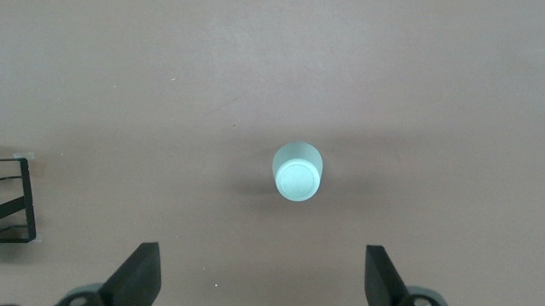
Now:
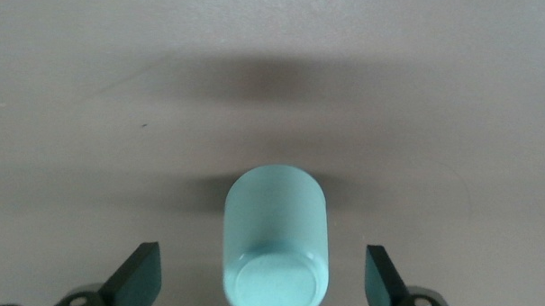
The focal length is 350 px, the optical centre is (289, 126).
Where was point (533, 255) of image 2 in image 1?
[437, 185]
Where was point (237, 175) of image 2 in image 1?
[277, 147]
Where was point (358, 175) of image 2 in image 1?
[336, 144]
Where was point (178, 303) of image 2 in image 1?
[250, 220]
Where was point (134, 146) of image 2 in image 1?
[229, 135]
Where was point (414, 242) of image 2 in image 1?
[370, 180]
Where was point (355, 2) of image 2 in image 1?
[326, 63]
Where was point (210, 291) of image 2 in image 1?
[266, 212]
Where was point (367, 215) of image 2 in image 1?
[343, 166]
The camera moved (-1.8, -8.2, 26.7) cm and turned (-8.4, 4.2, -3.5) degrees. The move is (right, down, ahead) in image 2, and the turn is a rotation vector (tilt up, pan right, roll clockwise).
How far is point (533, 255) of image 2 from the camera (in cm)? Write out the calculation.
In image 1: (437, 185)
Lens distortion: small
Corrected for the turn = (437, 185) rotated by (8.4, -4.2, 3.5) degrees = (403, 140)
Disparity in x = 403 - 533 = -130 px
Pixels from centre = 403 - 289 = 114 px
Depth = (focal length * move right - pixels from centre * move ahead) / disparity = (350 * (-1.8) - 114 * 26.7) / (-130) = (-630 - 3043.8) / (-130) = -3673.8 / (-130) = 28.3 cm
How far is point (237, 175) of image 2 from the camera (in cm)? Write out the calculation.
In image 1: (277, 147)
Lens distortion: small
Corrected for the turn = (277, 147) rotated by (8.4, -4.2, 3.5) degrees = (251, 94)
Disparity in y = 94 - 175 = -81 px
Pixels from centre = 94 - 126 = -32 px
Depth = (focal length * move down - pixels from centre * move ahead) / disparity = (350 * (-8.2) - (-32) * 26.7) / (-81) = (-2870 - (-854.4)) / (-81) = -2015.6 / (-81) = 24.9 cm
